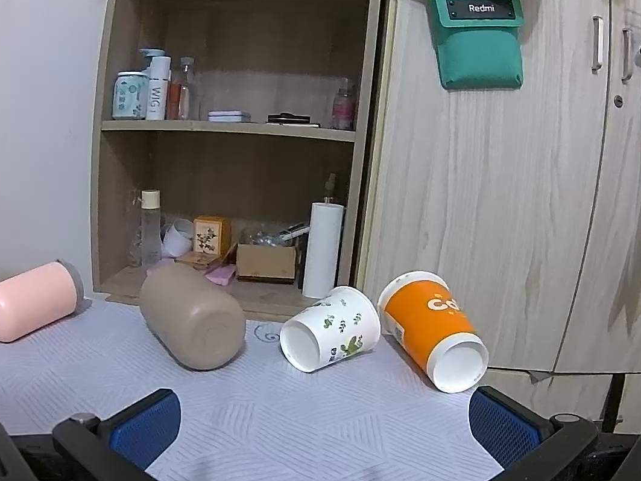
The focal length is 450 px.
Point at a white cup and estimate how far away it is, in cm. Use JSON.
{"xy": [336, 328], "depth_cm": 40.4}
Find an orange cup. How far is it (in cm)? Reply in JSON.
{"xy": [420, 311], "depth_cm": 43.8}
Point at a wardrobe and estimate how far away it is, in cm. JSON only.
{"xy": [521, 194], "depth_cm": 64.6}
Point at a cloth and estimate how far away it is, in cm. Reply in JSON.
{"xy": [357, 437], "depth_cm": 32.3}
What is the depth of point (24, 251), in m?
1.11
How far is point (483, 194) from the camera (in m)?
0.65
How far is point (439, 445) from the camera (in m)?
0.32
